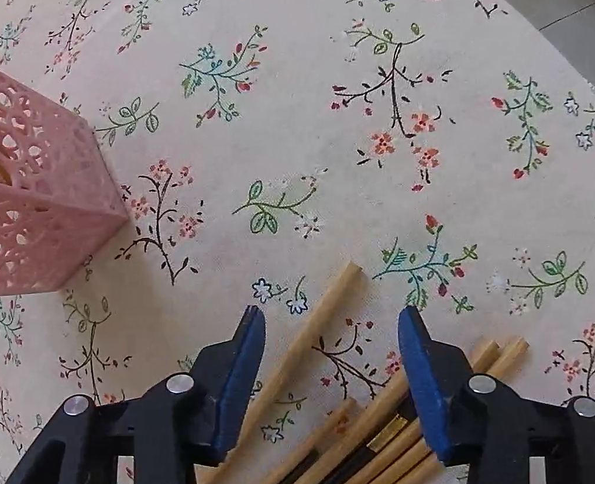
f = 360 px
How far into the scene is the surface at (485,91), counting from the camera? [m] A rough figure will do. 0.14 metres.
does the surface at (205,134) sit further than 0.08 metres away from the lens Yes.
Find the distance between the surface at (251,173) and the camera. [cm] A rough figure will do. 15 centimetres.
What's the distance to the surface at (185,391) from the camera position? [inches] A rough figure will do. 3 inches.
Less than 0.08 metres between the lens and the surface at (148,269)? No.
